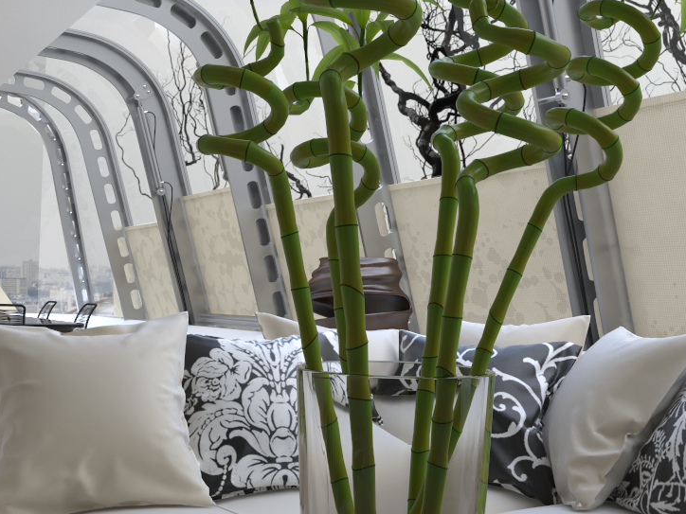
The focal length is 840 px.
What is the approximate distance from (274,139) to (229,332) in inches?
66.9

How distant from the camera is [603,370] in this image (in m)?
2.30

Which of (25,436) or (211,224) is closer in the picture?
(25,436)

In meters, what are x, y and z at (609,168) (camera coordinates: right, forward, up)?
(0.27, 0.85, 0.09)

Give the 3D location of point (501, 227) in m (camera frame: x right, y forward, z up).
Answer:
(0.86, 4.60, 0.16)

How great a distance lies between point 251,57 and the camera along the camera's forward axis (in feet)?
20.6

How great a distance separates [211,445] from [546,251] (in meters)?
2.65

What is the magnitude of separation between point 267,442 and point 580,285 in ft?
7.37

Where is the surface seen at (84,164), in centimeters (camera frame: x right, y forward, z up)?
(-304, 980, 109)

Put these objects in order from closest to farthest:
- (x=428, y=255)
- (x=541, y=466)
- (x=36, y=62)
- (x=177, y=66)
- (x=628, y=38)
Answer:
(x=541, y=466), (x=628, y=38), (x=428, y=255), (x=177, y=66), (x=36, y=62)

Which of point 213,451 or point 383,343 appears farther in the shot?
point 383,343

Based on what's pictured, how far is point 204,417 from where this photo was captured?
2.24 m

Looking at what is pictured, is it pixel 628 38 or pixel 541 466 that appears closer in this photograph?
pixel 541 466

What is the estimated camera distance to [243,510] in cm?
206

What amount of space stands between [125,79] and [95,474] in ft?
19.8

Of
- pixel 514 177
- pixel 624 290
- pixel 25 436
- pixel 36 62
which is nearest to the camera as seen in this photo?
pixel 25 436

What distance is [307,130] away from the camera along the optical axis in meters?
5.97

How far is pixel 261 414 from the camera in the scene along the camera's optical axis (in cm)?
225

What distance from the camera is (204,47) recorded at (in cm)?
632

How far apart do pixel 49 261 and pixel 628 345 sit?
9377 mm

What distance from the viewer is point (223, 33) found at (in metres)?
6.35

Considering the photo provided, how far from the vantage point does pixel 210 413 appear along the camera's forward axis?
2.24m

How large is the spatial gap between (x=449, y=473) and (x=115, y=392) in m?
1.45
